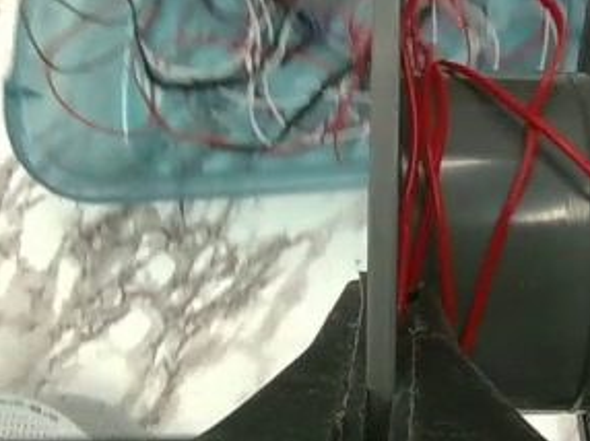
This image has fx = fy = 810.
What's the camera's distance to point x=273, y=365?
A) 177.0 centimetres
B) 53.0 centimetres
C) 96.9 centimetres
B

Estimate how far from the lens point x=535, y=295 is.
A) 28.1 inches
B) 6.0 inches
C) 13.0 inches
B

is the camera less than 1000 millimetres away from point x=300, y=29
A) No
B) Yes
B

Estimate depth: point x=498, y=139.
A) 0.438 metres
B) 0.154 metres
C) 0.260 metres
B

